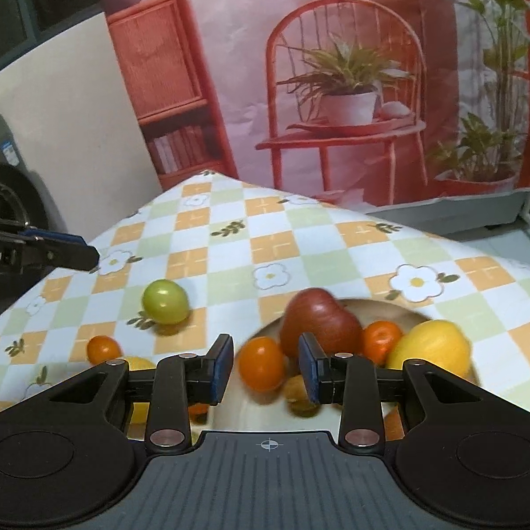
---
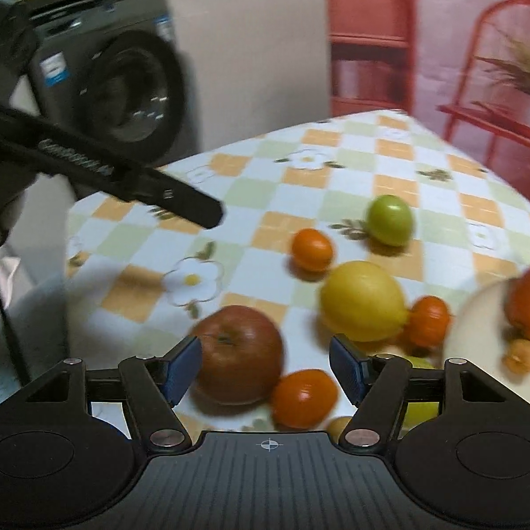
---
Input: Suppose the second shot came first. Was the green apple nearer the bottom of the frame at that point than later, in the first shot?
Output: No.
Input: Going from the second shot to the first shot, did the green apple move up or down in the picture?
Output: Down.
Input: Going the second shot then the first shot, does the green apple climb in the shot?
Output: No.
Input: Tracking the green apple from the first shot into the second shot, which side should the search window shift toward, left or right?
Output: Right.
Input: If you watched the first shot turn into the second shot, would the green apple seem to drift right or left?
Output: Right.
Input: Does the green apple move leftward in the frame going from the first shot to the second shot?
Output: No.
